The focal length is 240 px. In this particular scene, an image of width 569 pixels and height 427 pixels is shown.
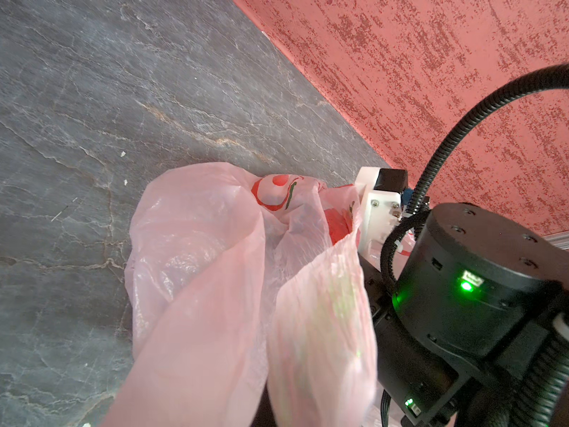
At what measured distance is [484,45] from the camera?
1.299 feet

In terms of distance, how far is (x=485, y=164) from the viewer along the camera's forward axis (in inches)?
21.73

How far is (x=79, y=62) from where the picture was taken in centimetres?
25.1

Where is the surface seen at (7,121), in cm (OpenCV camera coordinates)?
(-22.6, -7.0, 20.3)

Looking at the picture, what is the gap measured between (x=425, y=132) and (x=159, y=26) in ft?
1.762

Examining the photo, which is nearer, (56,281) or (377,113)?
(56,281)

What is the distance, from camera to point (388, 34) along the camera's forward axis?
427mm

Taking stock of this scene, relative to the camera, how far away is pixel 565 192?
54.8 cm

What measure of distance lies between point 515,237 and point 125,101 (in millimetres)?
347

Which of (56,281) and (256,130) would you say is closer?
(56,281)

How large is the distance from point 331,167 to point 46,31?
392 mm

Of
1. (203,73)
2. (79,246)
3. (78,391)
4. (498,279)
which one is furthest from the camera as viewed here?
(203,73)

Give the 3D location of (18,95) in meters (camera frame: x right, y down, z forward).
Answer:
(-0.229, -0.095, 0.213)

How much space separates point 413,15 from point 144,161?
47.1cm

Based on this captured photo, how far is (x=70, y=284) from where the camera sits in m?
0.193

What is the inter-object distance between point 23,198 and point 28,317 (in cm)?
8.5

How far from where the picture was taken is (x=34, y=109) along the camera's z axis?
0.710 feet

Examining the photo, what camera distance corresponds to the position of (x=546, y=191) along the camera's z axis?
561 mm

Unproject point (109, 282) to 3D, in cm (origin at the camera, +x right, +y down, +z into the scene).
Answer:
(-14.7, 5.4, 20.7)

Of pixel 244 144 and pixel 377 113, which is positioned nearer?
pixel 244 144

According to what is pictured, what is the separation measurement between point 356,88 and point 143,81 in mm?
407

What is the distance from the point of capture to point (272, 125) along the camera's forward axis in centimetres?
39.1

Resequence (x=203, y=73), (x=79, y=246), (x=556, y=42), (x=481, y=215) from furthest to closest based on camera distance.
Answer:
(x=556, y=42) → (x=203, y=73) → (x=79, y=246) → (x=481, y=215)
